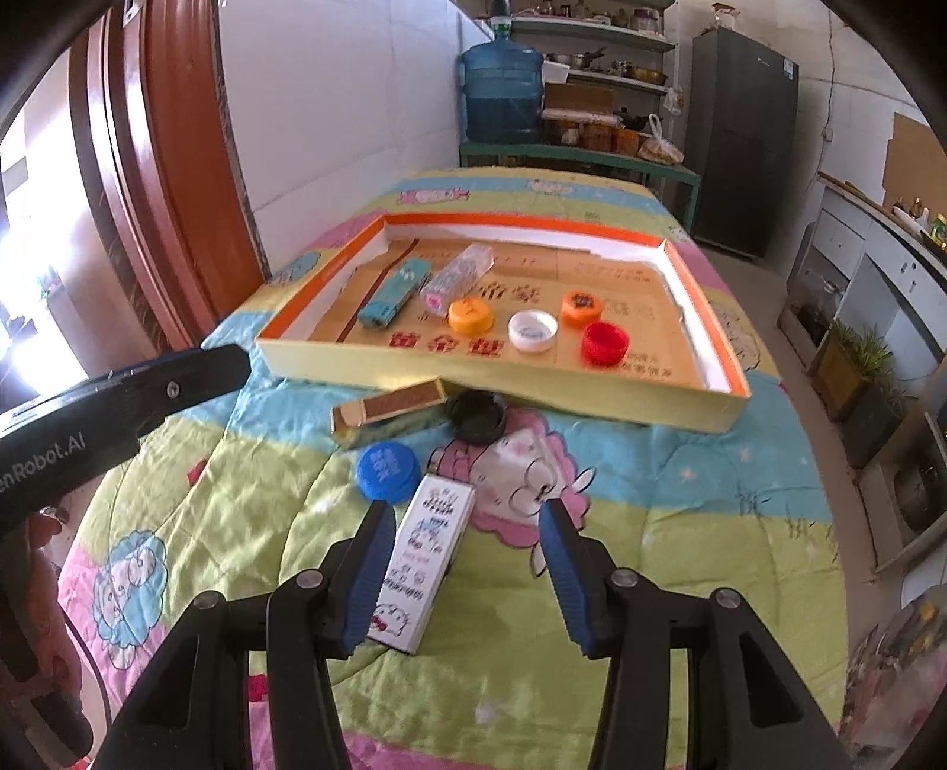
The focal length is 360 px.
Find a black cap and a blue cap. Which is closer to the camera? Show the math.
Black cap: at (474, 413), depth ≈ 18.5 cm
Blue cap: at (389, 469), depth ≈ 16.1 cm
Compare the depths: 16.1 < 18.5
Closer: blue cap
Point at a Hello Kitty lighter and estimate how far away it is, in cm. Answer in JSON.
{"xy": [432, 528], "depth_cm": 14.3}
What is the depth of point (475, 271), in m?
0.266
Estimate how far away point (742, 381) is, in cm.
16.3
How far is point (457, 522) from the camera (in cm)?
14.5
